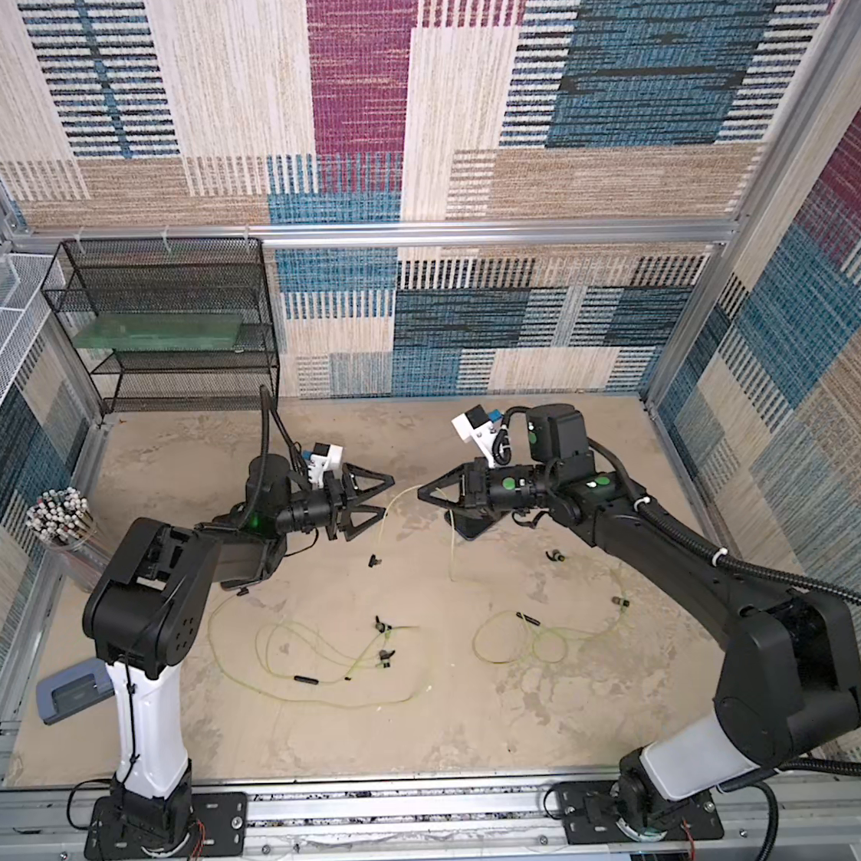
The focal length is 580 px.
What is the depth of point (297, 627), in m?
0.921
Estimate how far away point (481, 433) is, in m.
0.779
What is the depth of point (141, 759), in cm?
60.8
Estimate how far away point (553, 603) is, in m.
0.946
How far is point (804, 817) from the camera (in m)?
0.758
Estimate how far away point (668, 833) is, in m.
0.736
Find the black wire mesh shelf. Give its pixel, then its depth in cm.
(180, 319), 109.1 cm
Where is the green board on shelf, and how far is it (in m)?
(116, 331), 0.996 m
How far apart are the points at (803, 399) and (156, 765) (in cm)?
99.3
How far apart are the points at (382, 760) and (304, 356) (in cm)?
74.7
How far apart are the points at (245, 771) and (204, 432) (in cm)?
64.2
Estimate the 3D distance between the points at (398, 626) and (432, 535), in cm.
17.9
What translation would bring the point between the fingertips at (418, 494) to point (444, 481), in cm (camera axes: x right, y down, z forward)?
3.1, -1.9, -2.1
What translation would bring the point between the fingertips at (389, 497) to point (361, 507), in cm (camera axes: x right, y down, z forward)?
-4.2, 1.8, 3.3
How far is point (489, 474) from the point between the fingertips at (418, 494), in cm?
10.4
